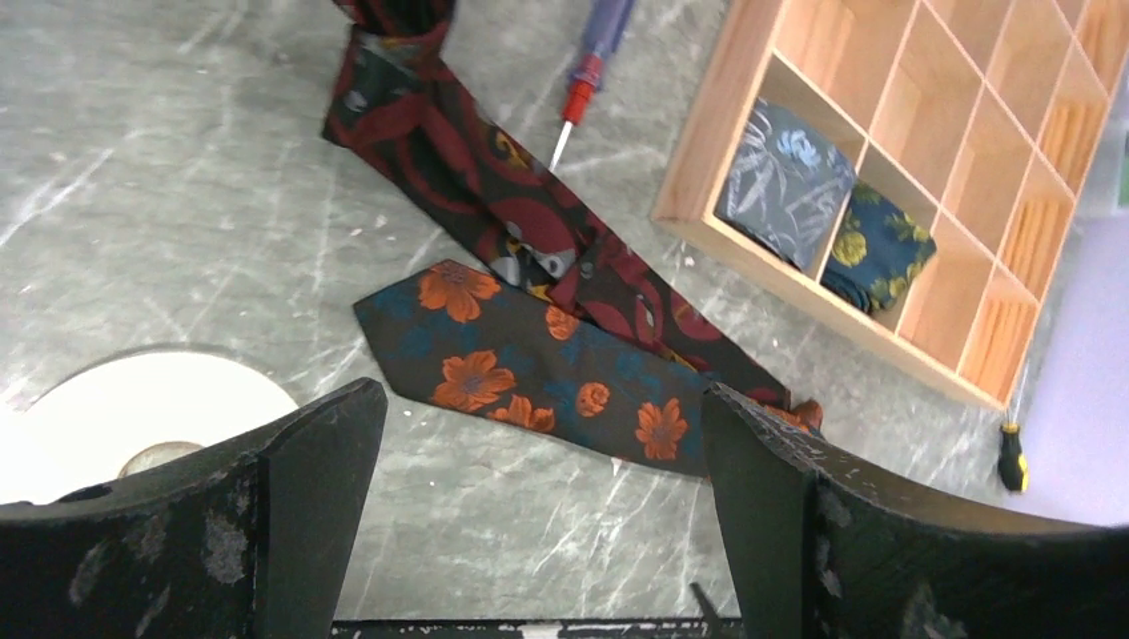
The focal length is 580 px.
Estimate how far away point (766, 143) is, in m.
0.333
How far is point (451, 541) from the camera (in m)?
0.334
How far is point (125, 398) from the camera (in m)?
0.239
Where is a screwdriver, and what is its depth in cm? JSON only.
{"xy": [598, 53], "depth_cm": 31.6}
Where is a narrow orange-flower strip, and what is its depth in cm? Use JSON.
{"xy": [471, 386], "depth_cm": 31.9}
